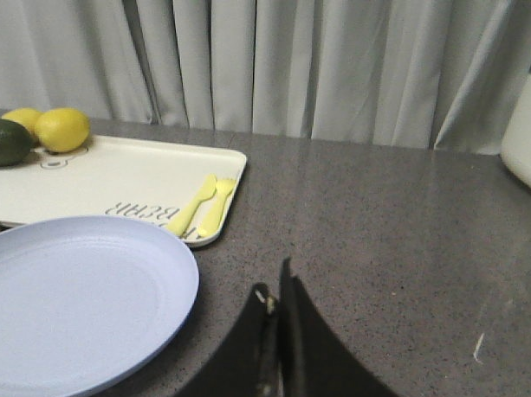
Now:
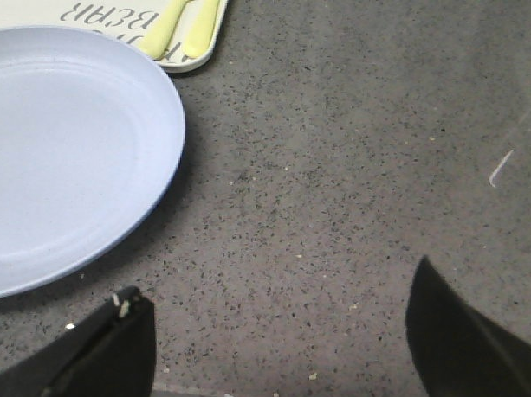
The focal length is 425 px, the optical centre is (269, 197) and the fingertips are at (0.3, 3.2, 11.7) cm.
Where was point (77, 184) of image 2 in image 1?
[109, 327]
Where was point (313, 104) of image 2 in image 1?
[297, 268]
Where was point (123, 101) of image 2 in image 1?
[150, 267]
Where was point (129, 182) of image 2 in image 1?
[150, 325]
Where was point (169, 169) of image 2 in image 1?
[183, 314]
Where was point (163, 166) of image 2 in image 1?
[178, 312]
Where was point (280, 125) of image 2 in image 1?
[272, 283]
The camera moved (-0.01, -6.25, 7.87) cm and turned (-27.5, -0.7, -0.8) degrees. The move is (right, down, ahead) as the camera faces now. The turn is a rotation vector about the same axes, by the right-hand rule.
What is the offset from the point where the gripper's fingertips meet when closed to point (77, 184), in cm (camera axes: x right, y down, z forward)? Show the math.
Match in image 1: (109, 327)
Lens distortion: small
With the camera's turn undone = (109, 327) rotated by (27.5, 0.7, 0.8) degrees = (119, 116)
Shift in y = 116 - 184 = -68 px
Pixels from centre = 116 - 197 = -81 px
Depth = (focal length · move down - pixels from centre · move ahead) / shift = (425 · (-6.25) - (-81) · 7.87) / (-68) = (-2656.25 - (-637.47)) / (-68) = -2018.78 / (-68) = 29.7 cm
Right of the camera = (x - centre x) · depth / focal length = (77 - 269) · 29.7 / 425 = -13.4 cm
Down from the camera = (y - centre y) · depth / focal length = (184 - 197) · 29.7 / 425 = -0.9 cm
Offset = (right, down, depth) - fingertips = (-13.4, -0.9, 29.7) - (0.3, 3.2, 11.7) = (-13.7, -4.1, 18.0) cm
Between the fingers? no
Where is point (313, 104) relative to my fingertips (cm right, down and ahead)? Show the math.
Match in image 1: (297, 268)
Lens distortion: small
With the camera's turn undone = (297, 268) rotated by (27.5, 0.7, 0.8) degrees = (304, 59)
Shift in y = 59 - 104 = -45 px
Pixels from centre = 59 - 197 = -138 px
Depth = (focal length · move down - pixels from centre · move ahead) / shift = (425 · (-6.25) - (-138) · 7.87) / (-45) = (-2656.25 - (-1086.06)) / (-45) = -1570.19 / (-45) = 34.9 cm
Right of the camera = (x - centre x) · depth / focal length = (313 - 269) · 34.9 / 425 = 3.6 cm
Down from the camera = (y - centre y) · depth / focal length = (104 - 197) · 34.9 / 425 = -7.6 cm
Offset = (right, down, depth) - fingertips = (3.6, -7.6, 34.9) - (0.3, 3.2, 11.7) = (3.3, -10.8, 23.2) cm
Between the fingers? no
